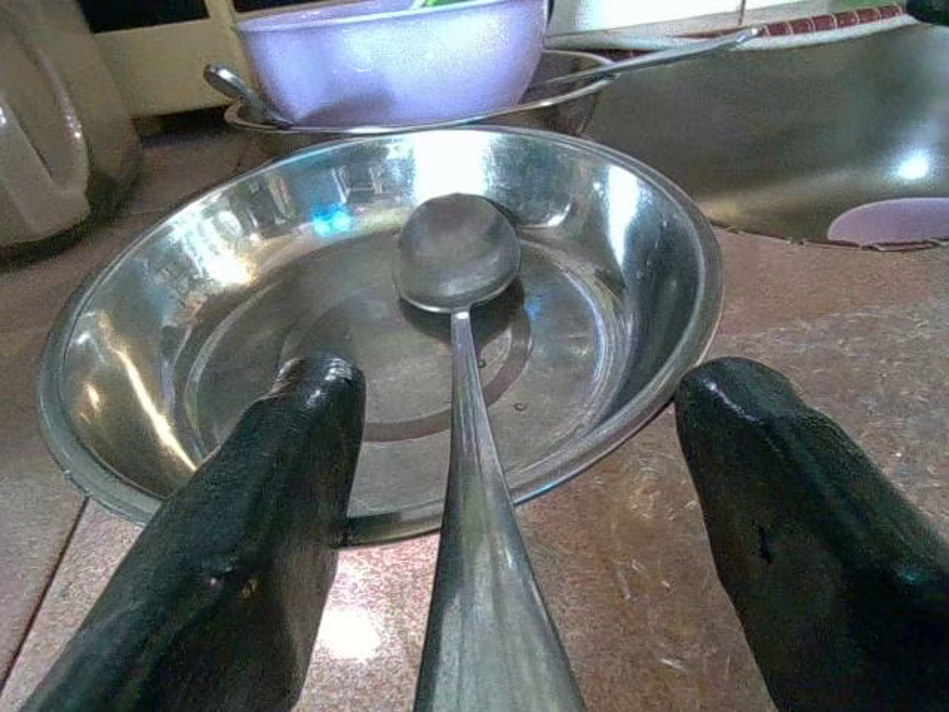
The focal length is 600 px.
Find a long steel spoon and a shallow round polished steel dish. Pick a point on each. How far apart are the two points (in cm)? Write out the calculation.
Long steel spoon: pixel (458, 298), depth ≈ 17.2 cm
Shallow round polished steel dish: pixel (623, 282), depth ≈ 17.0 cm
Difference in the image plane ≈ 4.7 cm
Depth difference = 17.2 - 17.0 = 0.2 cm
Straight-line distance = √(difference in the image plane² + depth difference²) = √(4.7² + 0.2²) = 4.7 cm
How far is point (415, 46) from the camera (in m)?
0.216
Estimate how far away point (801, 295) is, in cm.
18.1
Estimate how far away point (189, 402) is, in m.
0.155
